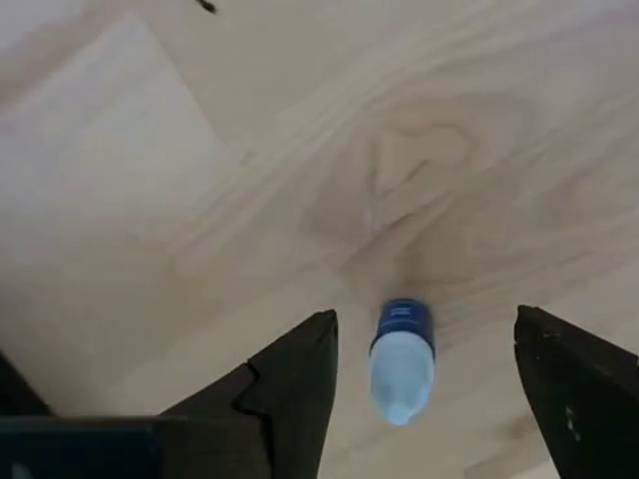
Q: Estimate the vertical offset, in the end effector's frame, from the end-effector axis to the small bottle.
A: 15 millimetres down
Q: Which side of the fingers is the small bottle on, and how far over?
A: 5 millimetres to the left
